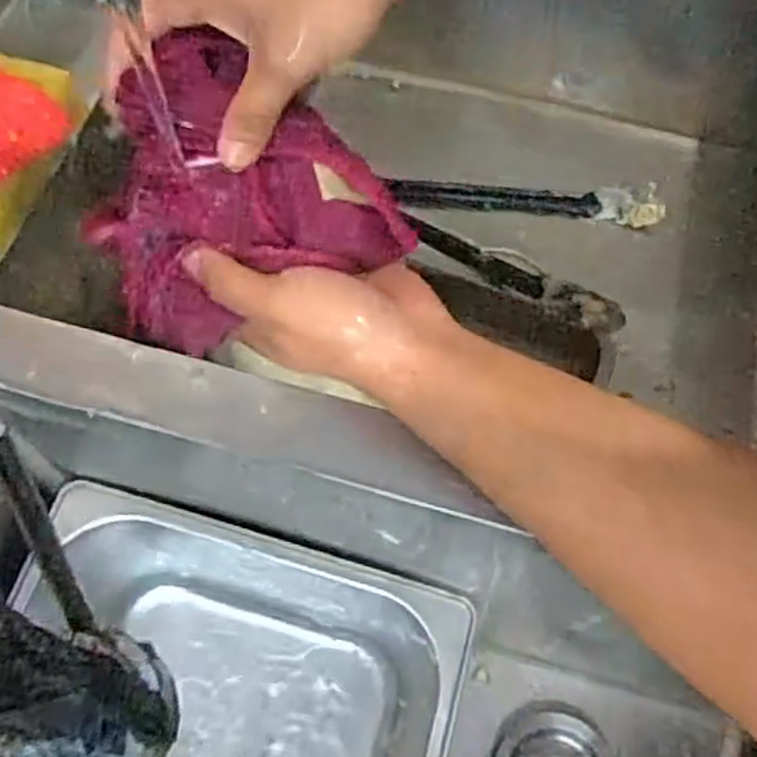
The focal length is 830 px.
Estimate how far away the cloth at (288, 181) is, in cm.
38.7
